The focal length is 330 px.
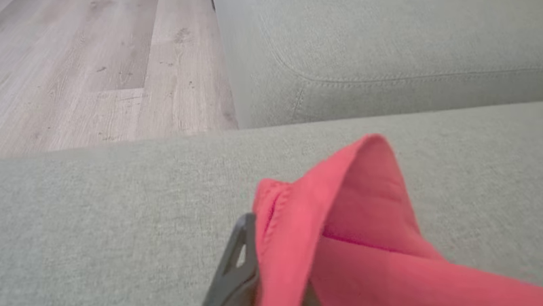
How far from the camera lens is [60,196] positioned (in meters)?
0.199

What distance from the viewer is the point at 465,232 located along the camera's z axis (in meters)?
0.172

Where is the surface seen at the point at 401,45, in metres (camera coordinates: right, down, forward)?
(0.159, -0.129, 0.428)

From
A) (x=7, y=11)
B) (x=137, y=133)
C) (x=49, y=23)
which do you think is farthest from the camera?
(x=7, y=11)

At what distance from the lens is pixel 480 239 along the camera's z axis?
0.168 metres

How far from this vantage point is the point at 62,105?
3.097 feet

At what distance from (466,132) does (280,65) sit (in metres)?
0.244

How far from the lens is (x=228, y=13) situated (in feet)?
2.556

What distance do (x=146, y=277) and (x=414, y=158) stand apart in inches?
7.17

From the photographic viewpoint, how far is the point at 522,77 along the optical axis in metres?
0.433

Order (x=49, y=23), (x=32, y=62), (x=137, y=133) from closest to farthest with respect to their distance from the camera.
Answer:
(x=137, y=133) < (x=32, y=62) < (x=49, y=23)

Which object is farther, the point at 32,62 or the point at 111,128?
the point at 32,62

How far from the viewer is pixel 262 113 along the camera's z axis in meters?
0.451

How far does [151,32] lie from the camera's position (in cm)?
133.5

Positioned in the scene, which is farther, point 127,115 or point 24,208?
point 127,115

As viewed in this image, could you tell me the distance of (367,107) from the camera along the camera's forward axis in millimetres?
400

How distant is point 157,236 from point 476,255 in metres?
0.162

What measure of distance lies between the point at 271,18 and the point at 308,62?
14.3cm

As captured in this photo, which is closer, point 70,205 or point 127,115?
point 70,205

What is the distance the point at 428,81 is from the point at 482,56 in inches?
3.34

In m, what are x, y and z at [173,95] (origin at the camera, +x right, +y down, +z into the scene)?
(-0.288, -0.167, 0.990)

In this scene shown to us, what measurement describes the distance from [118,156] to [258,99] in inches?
10.01

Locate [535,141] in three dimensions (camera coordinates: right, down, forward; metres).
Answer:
(0.193, -0.008, 0.246)
